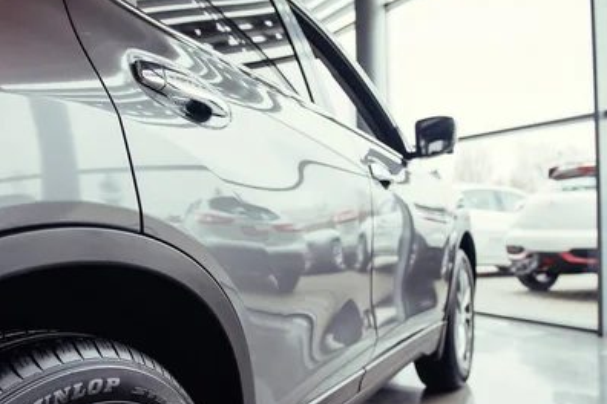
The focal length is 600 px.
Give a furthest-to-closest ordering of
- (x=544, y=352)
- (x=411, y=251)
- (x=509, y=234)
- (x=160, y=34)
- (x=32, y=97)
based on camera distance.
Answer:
1. (x=509, y=234)
2. (x=544, y=352)
3. (x=411, y=251)
4. (x=160, y=34)
5. (x=32, y=97)

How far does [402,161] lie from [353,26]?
5414mm

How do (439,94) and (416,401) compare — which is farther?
(439,94)

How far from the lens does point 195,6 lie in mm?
1268

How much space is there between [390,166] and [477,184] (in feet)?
13.9

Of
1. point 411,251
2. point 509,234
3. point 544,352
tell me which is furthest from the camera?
point 509,234

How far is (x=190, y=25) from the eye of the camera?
3.97ft

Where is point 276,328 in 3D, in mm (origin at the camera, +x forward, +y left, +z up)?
(1174, 53, -249)

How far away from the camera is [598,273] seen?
170 inches

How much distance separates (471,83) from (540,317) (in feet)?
7.26

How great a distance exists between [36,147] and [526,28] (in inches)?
205

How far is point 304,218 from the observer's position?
50.8 inches

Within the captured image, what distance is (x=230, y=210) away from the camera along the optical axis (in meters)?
1.03

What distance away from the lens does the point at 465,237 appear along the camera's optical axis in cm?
296

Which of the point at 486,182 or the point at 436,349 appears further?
the point at 486,182

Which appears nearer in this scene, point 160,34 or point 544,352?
point 160,34

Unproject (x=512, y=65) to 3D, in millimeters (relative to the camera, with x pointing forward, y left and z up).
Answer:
(5286, -1809, 1185)

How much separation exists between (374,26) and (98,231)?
6.21 meters

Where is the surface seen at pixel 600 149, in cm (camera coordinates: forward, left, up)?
(428, -208, 37)

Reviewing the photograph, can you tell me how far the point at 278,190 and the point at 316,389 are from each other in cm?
50

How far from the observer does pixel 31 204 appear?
2.22ft

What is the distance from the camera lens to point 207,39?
1.25 m

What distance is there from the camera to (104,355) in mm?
793
